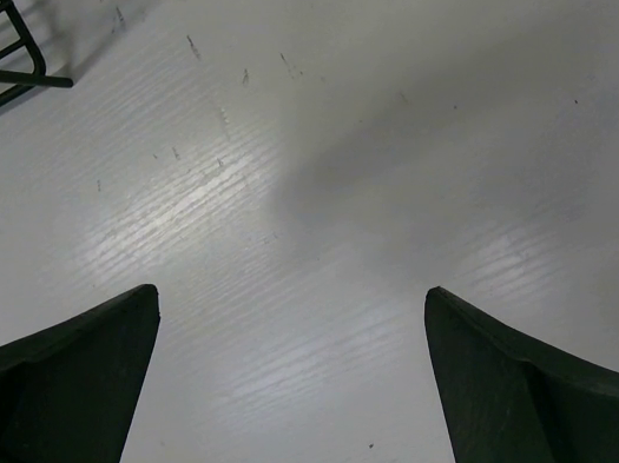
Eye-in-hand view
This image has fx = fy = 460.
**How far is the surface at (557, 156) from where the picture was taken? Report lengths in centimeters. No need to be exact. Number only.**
22

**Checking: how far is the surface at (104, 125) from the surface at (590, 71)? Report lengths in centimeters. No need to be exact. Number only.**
23

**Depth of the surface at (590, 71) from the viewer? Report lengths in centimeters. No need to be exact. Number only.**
21

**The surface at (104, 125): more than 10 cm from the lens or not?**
yes

